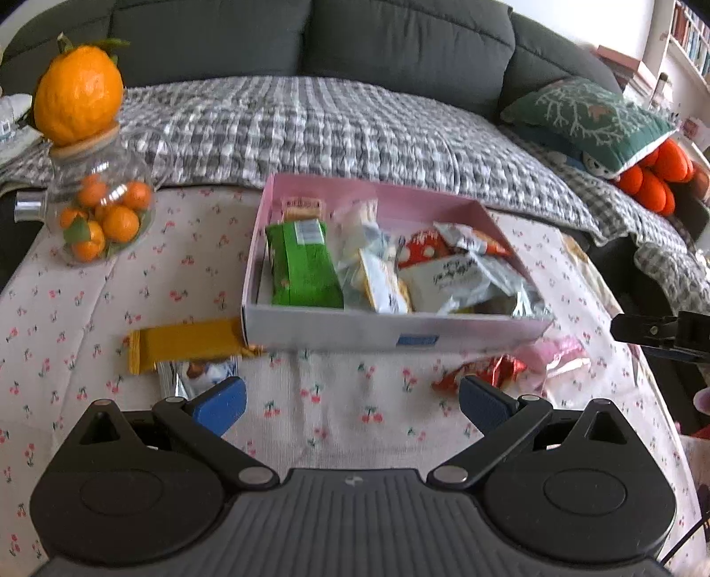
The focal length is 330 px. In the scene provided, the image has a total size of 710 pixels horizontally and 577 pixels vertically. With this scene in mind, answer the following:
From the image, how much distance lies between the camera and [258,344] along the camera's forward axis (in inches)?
8.87

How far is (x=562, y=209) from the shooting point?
0.451m

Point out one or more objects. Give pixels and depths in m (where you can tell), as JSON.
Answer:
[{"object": "pink packet", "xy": [555, 355], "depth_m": 0.238}, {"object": "large orange fruit", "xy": [78, 96]}, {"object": "pink box", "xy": [311, 189], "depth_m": 0.342}, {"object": "red packet", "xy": [482, 373]}, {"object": "checked blanket", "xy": [333, 129], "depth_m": 0.388}, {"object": "silver packet", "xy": [195, 375], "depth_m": 0.193}]

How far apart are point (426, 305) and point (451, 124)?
19.92 inches

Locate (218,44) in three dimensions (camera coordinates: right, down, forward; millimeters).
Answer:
(-331, -640, 586)

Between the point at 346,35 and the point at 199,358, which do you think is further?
the point at 346,35

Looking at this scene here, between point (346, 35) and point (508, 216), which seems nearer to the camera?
point (508, 216)

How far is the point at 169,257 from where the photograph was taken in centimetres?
28.5

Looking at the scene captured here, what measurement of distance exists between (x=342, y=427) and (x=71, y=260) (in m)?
0.316

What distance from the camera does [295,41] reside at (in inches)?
25.15

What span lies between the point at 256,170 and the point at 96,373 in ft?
0.898

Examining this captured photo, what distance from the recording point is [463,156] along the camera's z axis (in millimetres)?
428

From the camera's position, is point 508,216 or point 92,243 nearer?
point 92,243

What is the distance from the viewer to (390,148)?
15.48 inches

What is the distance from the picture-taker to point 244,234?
12.49 inches

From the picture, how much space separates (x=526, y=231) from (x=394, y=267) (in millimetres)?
263

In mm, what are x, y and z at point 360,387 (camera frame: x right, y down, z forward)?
(6, 60, 223)

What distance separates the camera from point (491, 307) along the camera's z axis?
251 mm
